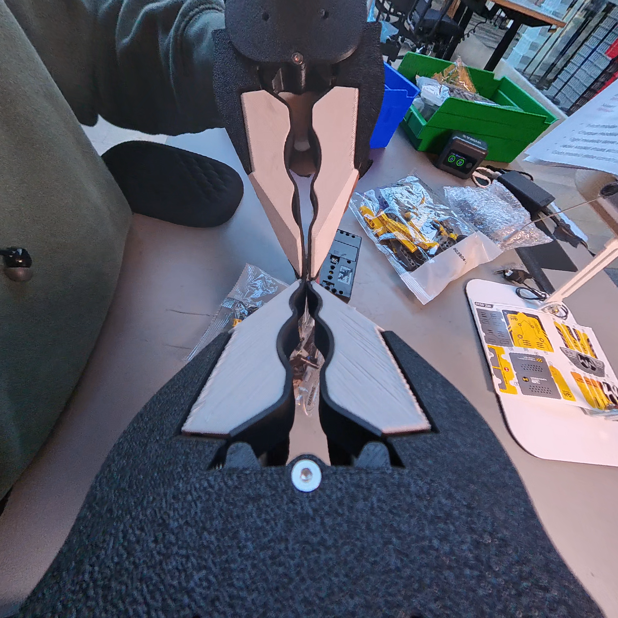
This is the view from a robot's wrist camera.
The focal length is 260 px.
closer one? pixel <55, 290> / pixel <265, 7>
Answer: pixel <265, 7>
closer one? pixel <510, 368> / pixel <330, 457>
Answer: pixel <330, 457>
closer one? pixel <243, 547> / pixel <534, 155>
Answer: pixel <243, 547>
What's the camera depth reading for pixel <64, 414>?
Answer: 7.9in
Report the point-to-point distance between pixel <64, 414> and pixel <265, 7>.
Answer: 11.6in
